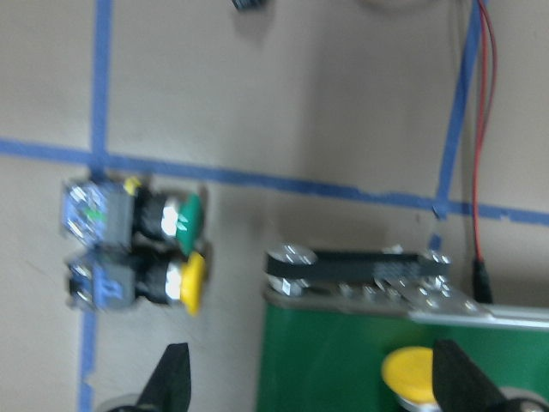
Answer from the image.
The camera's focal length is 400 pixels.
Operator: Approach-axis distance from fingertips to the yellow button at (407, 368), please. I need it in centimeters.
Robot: 5.6 cm
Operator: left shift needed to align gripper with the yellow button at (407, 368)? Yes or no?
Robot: No
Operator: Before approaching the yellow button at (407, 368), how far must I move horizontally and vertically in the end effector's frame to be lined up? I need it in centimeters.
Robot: 5.9 cm right and 3.8 cm down
